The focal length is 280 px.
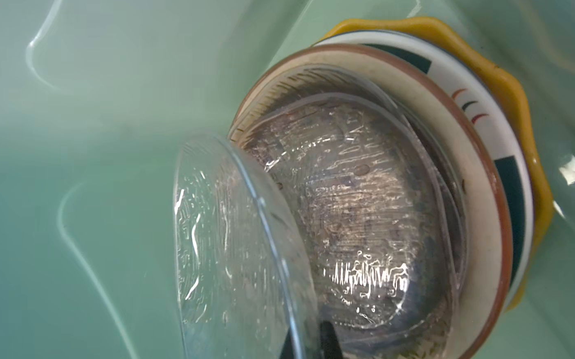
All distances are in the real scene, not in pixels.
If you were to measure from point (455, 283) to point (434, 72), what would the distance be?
0.087 m

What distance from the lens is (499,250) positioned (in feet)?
0.331

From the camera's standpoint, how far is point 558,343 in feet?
0.450

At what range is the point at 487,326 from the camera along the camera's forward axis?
0.354 feet

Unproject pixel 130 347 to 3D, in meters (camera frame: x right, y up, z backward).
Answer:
(-0.091, -0.092, -0.165)

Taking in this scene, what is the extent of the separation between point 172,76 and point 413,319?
0.212 meters

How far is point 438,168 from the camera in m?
0.112

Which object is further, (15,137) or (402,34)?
(15,137)

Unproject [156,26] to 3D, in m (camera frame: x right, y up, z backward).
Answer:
(-0.079, 0.088, -0.174)

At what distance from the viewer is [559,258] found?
13.2cm

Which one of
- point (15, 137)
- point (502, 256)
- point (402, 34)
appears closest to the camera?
point (502, 256)

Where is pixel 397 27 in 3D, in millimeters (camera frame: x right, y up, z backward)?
(58, 75, -142)

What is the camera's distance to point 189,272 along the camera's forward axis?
177 mm

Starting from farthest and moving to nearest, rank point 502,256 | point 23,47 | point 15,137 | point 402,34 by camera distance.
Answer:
point 15,137 → point 23,47 → point 402,34 → point 502,256

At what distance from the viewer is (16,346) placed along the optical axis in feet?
0.480

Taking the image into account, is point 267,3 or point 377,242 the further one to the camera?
point 267,3

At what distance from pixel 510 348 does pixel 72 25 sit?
299 mm

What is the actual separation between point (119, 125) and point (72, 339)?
13.2 cm

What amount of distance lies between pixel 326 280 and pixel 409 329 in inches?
1.78

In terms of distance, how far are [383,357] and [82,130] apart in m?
0.234

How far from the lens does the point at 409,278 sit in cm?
12.5

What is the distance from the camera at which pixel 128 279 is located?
18.1cm

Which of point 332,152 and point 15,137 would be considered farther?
point 15,137
